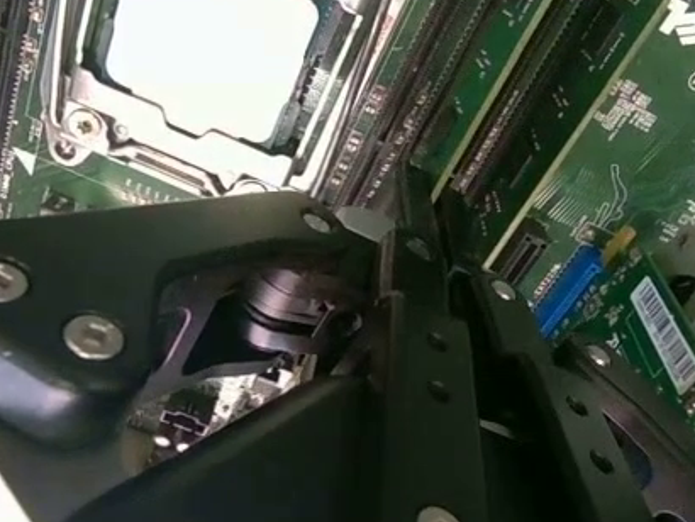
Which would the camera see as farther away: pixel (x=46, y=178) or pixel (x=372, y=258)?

Pixel (x=46, y=178) is further away.

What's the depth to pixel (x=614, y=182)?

Its depth is about 0.175 metres.

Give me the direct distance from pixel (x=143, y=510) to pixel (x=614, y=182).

They're about 0.150 metres apart.

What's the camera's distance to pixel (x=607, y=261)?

Close to 0.176 metres.

